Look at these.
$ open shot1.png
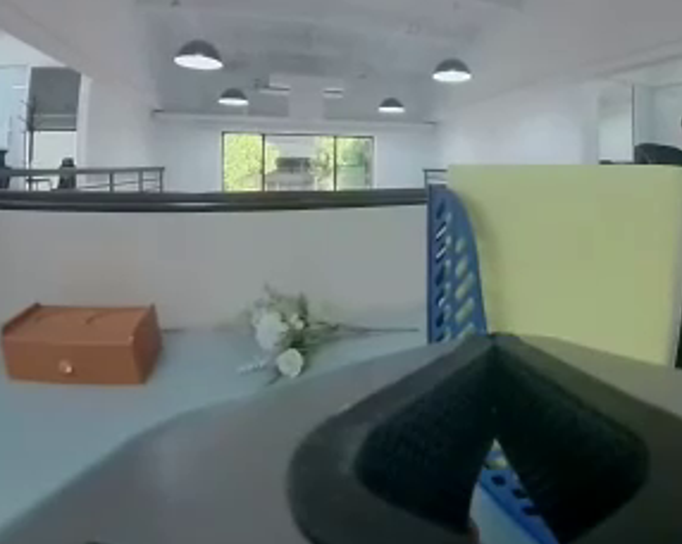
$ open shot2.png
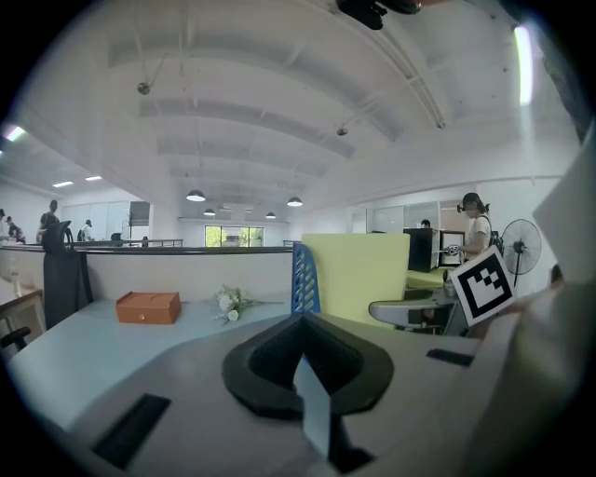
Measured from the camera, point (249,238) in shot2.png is 20 ft away.
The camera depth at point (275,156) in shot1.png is 20 ft.
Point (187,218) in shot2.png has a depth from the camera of 17 ft.
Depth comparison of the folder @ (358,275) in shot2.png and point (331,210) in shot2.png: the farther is point (331,210) in shot2.png.
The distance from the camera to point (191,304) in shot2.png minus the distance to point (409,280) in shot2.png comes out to -2 ft.
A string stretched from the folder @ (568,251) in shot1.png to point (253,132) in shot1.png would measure 21 ft.
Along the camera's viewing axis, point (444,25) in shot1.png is 14 ft out.
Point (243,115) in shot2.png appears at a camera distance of 8 ft.
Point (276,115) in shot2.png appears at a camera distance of 8 ft.
